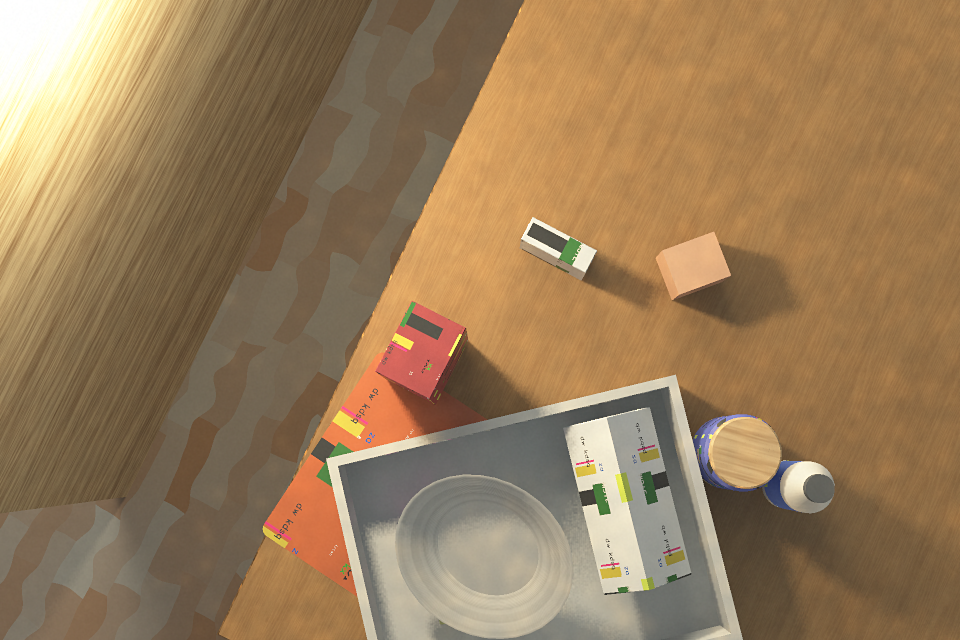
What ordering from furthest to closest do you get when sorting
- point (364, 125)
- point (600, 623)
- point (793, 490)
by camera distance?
point (364, 125), point (600, 623), point (793, 490)

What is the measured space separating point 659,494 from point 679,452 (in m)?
0.069

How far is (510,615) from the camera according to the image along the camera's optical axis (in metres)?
1.514

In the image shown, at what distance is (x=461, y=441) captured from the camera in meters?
1.594

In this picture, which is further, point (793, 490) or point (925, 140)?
point (925, 140)

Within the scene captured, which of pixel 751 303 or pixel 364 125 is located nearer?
pixel 751 303

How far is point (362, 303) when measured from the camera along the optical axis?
2357 millimetres

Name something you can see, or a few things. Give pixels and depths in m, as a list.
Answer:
- jar [737,452]: 1.467 m
- plate [484,556]: 1.508 m

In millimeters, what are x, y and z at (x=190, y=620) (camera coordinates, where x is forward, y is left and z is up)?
(2308, 487, -506)

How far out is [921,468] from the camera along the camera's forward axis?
1591 millimetres

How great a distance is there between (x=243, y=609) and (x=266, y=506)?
750 mm

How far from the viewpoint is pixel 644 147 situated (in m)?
1.629

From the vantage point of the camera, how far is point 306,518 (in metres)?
1.589

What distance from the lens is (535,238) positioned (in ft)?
5.072

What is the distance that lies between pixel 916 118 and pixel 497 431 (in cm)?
62.2

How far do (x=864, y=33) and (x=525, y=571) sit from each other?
0.755 metres

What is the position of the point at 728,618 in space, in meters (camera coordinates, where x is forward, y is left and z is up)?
(1.502, -0.272, -0.327)

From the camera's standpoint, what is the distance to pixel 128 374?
6.563ft
